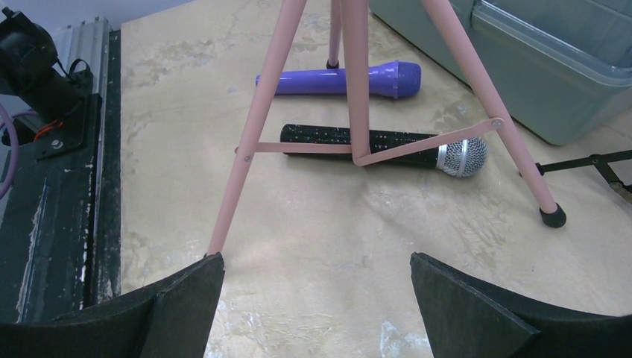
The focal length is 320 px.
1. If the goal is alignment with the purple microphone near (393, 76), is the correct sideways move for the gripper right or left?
right
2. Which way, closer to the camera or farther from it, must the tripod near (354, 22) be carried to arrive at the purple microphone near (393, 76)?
farther
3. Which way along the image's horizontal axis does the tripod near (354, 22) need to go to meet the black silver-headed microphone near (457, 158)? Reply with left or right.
right
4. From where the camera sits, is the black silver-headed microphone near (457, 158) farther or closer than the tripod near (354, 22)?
farther
